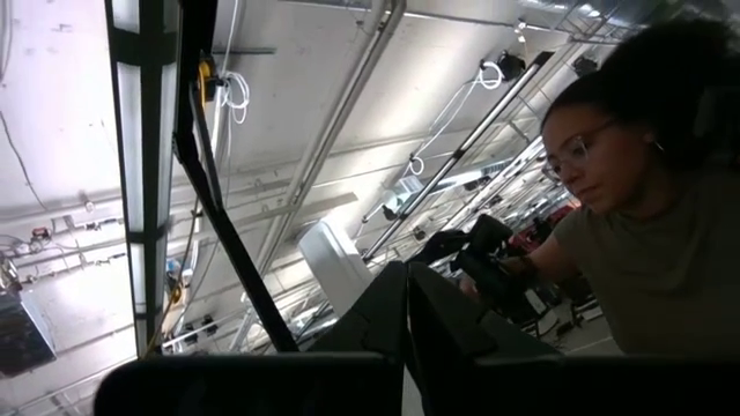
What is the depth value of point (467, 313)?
72 millimetres
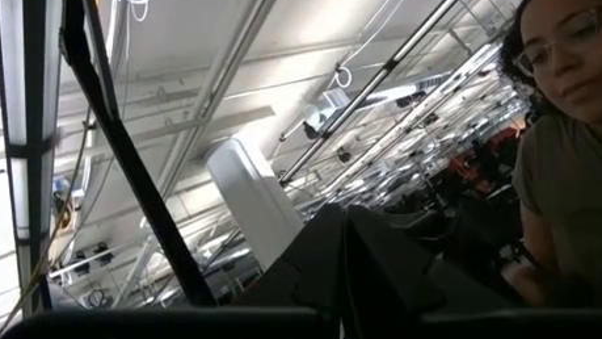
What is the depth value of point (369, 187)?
5889 millimetres
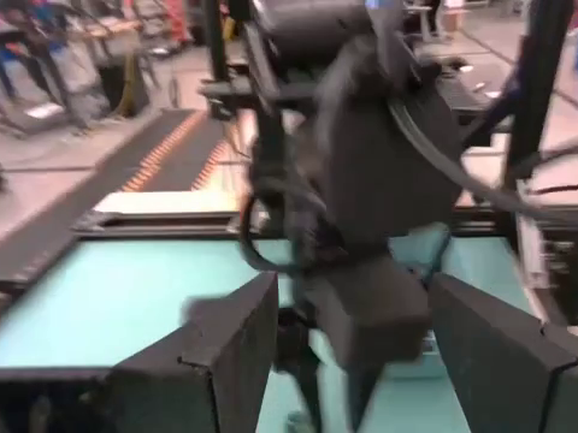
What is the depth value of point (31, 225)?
2730 millimetres
